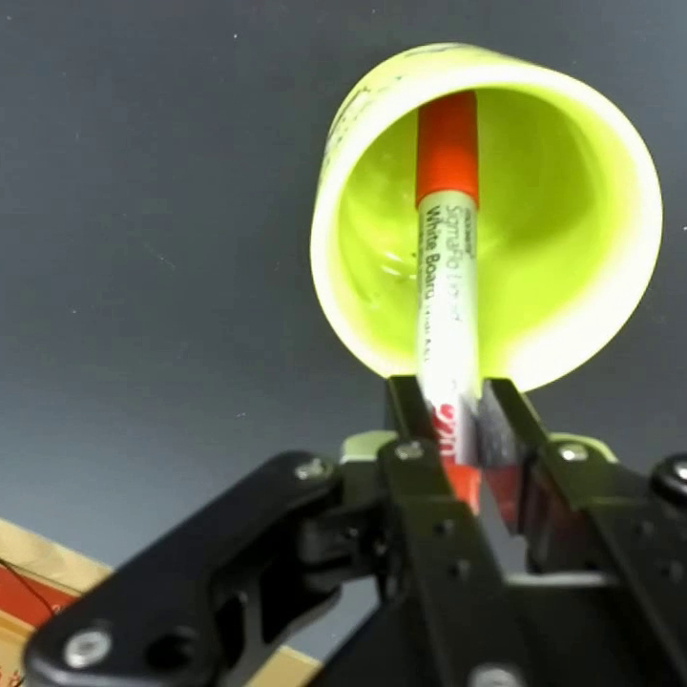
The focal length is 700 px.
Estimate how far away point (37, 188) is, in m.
0.265
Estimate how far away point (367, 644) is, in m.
0.086
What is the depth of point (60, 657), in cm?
8.0
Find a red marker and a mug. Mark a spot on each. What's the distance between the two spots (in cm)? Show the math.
Red marker: pixel (448, 276), depth ≈ 18.2 cm
Mug: pixel (636, 239), depth ≈ 17.5 cm
Gap across the image ≈ 4.6 cm
Depth gap = 18.2 − 17.5 = 0.7 cm
Total distance = √(gap across the image² + depth gap²) = √(4.6² + 0.7²) = 4.7 cm
